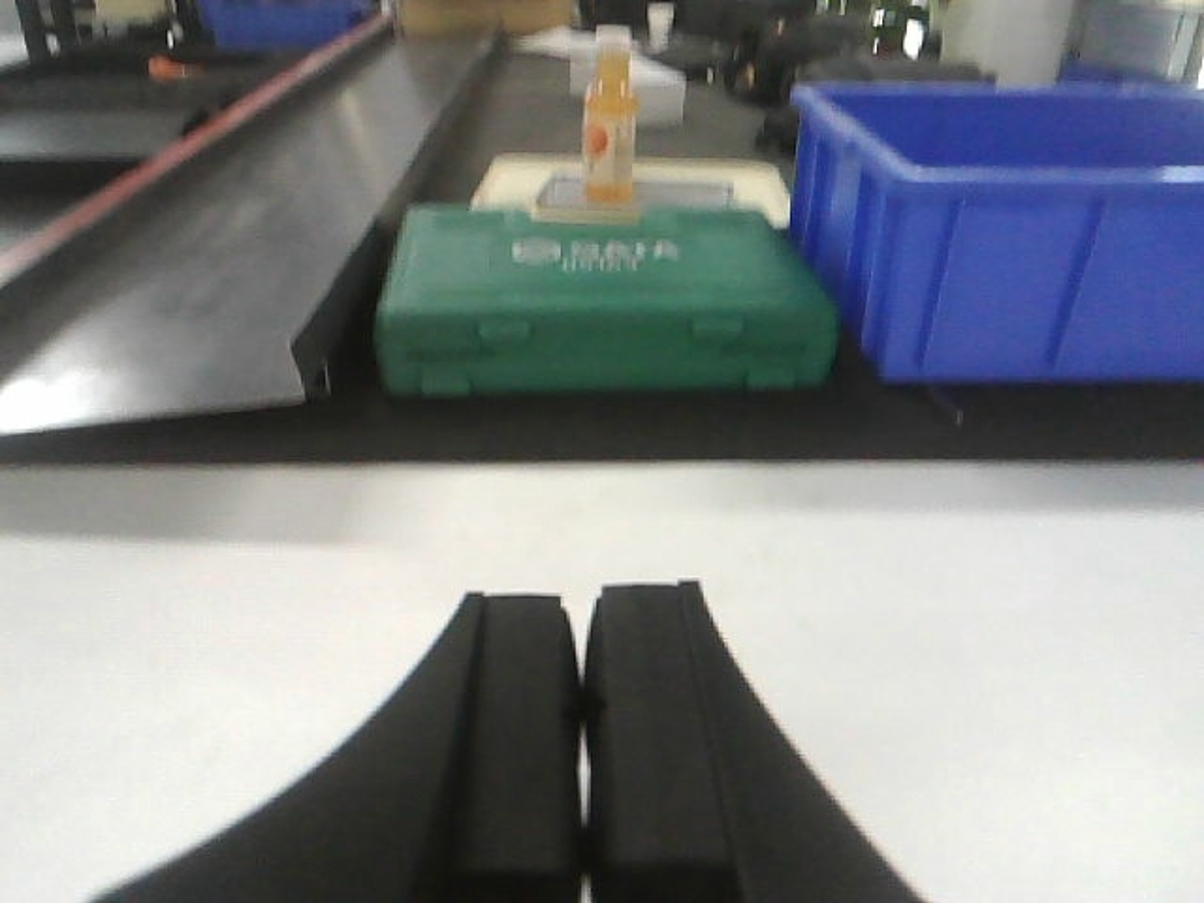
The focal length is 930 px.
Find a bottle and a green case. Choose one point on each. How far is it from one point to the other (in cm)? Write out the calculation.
Bottle: pixel (606, 126), depth ≈ 109.2 cm
Green case: pixel (602, 300), depth ≈ 68.6 cm
Gap in the image plane ≈ 24.9 cm
Depth gap = 109.2 - 68.6 = 40.6 cm
Total distance = √(gap in the image plane² + depth gap²) = √(24.9² + 40.6²) = 47.6 cm
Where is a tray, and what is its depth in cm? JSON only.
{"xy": [499, 183], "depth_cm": 120.6}
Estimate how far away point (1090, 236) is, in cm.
66.0
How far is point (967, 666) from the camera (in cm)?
51.8
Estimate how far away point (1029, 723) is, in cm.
48.4
